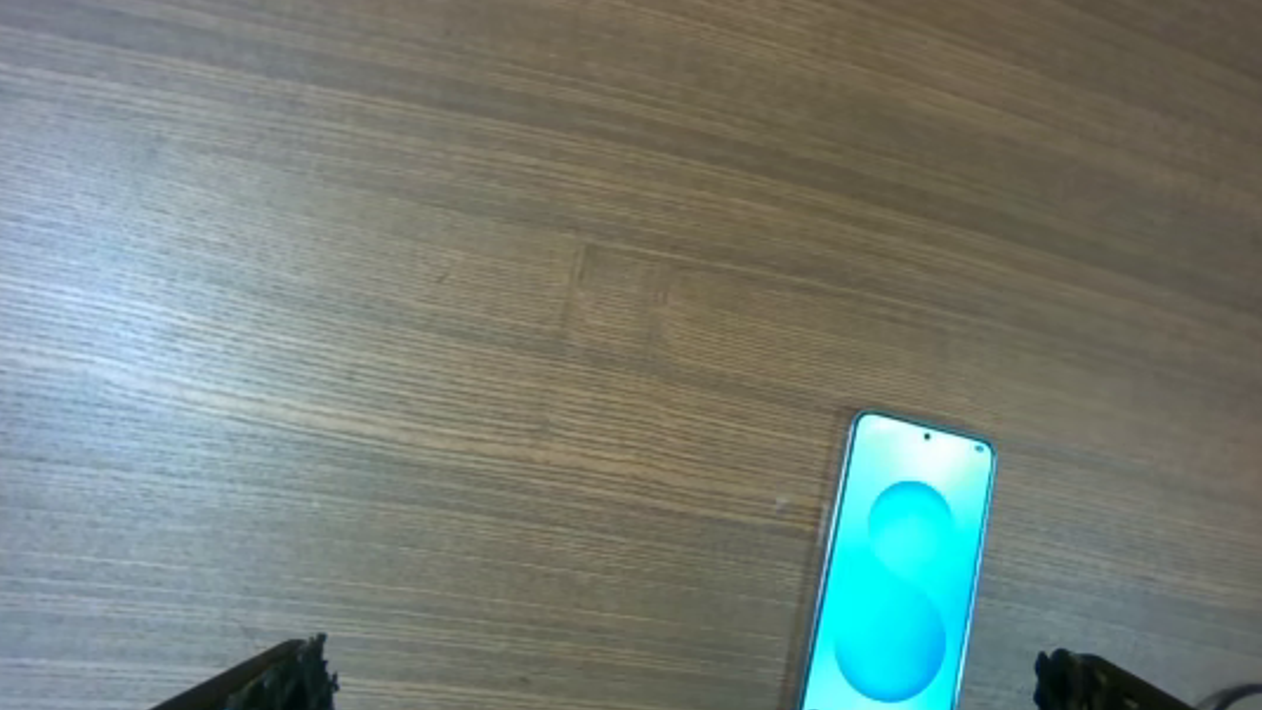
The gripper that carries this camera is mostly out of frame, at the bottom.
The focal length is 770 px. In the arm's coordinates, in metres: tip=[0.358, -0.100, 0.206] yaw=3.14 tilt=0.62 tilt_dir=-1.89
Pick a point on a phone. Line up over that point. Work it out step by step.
Phone: pixel (885, 654)
Spot straight below the gripper: (579, 570)
Error right in the image: about 0.130 m
Error up in the image: about -0.036 m
Image right, in the arm's axes = (cos(yaw), sin(yaw)) = (cos(3.14), sin(3.14)) = (-1.000, 0.002)
Image up, in the arm's axes = (-sin(yaw), cos(yaw)) = (-0.002, -1.000)
Move = error right * image right + error up * image up = 0.130 * (-1.000, 0.002) + (-0.036) * (-0.002, -1.000) = (-0.130, 0.036) m
New position = tip + move = (0.358, -0.100) + (-0.130, 0.036) = (0.228, -0.064) m
Distance to move = sqrt((-0.130)^2 + 0.036^2) = 0.135 m
Lined up before moving (within 0.02 m)? 0.135 >= 0.02, so no
